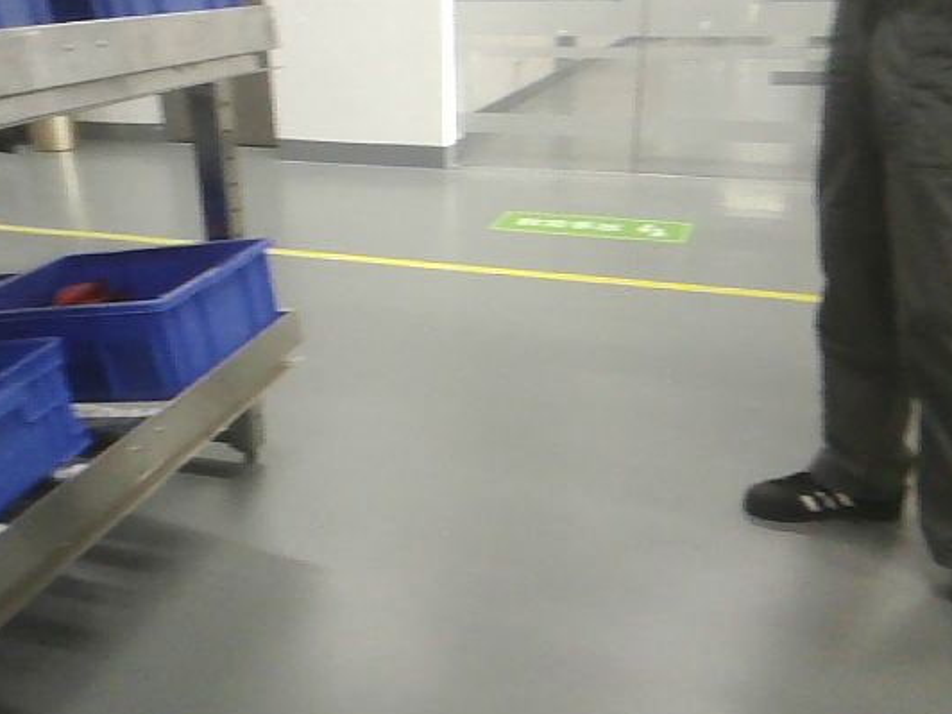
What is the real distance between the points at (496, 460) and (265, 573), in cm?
57.6
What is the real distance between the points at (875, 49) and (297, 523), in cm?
126.3
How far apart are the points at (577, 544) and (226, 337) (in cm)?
71.4
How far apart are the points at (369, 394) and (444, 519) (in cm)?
56.1
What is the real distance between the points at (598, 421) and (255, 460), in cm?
76.8
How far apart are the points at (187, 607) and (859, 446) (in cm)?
118.5
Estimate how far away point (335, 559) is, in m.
1.565
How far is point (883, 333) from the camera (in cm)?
150.8
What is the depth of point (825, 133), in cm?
146.4
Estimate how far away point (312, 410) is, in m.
2.106
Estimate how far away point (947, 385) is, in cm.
129.6
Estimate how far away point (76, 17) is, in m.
1.216
